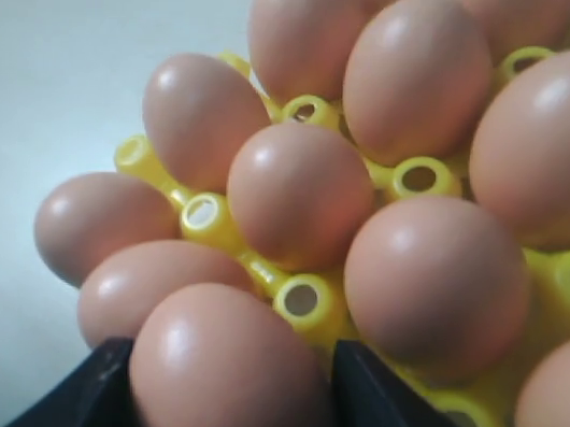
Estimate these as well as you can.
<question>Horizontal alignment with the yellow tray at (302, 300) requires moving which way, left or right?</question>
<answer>right</answer>
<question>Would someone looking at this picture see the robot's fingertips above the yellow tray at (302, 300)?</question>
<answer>no</answer>
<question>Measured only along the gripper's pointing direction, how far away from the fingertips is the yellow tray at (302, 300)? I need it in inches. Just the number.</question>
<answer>1.3</answer>
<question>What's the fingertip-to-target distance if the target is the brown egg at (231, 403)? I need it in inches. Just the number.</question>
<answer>1.2</answer>
